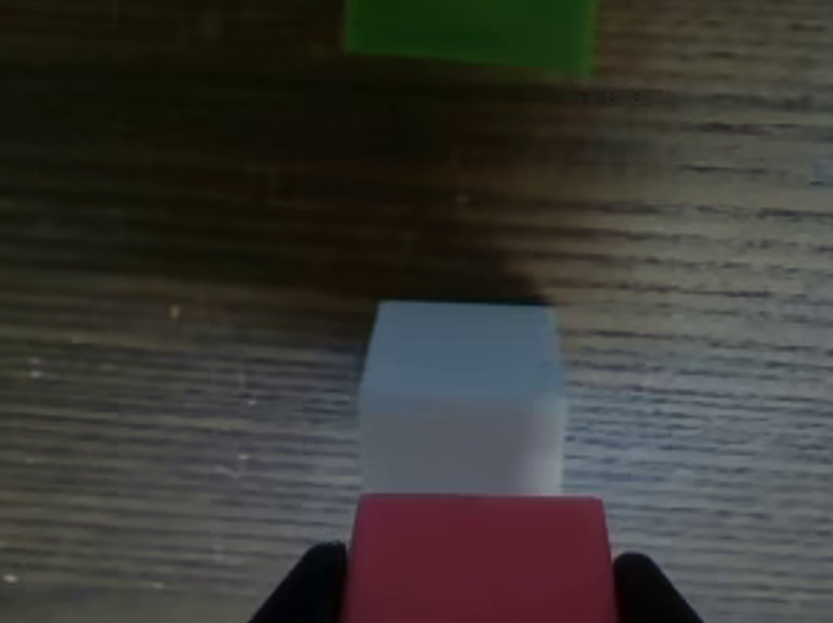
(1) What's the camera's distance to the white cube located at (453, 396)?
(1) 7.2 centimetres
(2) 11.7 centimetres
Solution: 2
